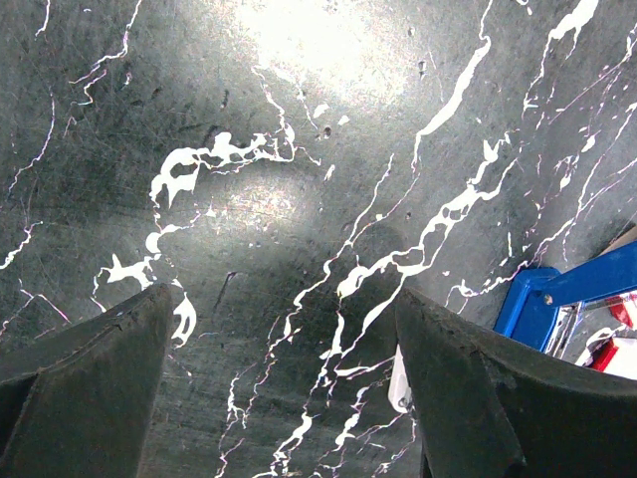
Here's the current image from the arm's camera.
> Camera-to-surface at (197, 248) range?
about 0.193 m
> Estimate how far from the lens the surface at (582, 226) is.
about 0.266 m
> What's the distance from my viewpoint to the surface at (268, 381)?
about 0.244 m
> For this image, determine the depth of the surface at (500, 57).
about 0.199 m
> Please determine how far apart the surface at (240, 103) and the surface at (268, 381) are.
about 0.155 m
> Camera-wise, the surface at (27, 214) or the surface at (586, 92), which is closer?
the surface at (27, 214)
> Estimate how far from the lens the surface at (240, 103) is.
about 0.171 m
